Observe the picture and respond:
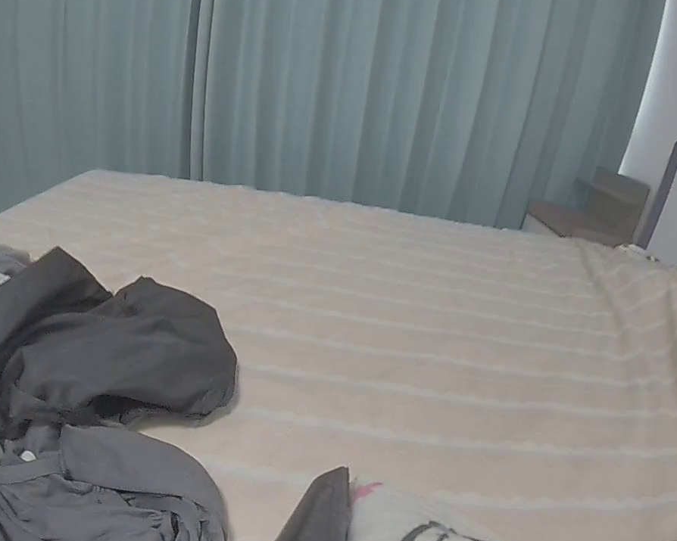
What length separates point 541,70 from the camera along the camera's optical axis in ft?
4.224

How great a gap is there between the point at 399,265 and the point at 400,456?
1.613ft

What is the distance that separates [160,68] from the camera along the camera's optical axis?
1.276 m

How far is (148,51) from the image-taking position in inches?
49.17

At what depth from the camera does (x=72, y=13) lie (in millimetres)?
1166

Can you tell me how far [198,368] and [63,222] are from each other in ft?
2.129

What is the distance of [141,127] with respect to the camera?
54.25 inches

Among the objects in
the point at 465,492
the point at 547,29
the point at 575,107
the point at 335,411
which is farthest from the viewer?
the point at 575,107

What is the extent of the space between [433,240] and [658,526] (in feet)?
2.606

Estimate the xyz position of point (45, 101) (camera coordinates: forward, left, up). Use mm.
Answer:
(1323, 1217, 697)

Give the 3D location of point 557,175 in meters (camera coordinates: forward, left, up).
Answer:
(1.498, -0.927, 0.408)

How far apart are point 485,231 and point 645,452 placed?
0.834 meters

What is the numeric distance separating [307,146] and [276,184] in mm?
188

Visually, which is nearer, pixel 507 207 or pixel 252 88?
pixel 252 88

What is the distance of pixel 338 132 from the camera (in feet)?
4.579

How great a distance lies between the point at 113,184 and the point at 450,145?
1159 millimetres

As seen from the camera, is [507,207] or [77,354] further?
[507,207]

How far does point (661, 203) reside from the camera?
1.147m

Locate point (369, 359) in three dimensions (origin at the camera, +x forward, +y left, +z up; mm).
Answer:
(524, -42, -121)

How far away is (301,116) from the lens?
1.372 m

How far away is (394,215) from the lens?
1.140 meters

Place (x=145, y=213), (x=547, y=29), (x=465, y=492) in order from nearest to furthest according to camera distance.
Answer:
(x=465, y=492), (x=145, y=213), (x=547, y=29)

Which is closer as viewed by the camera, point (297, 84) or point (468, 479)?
point (468, 479)
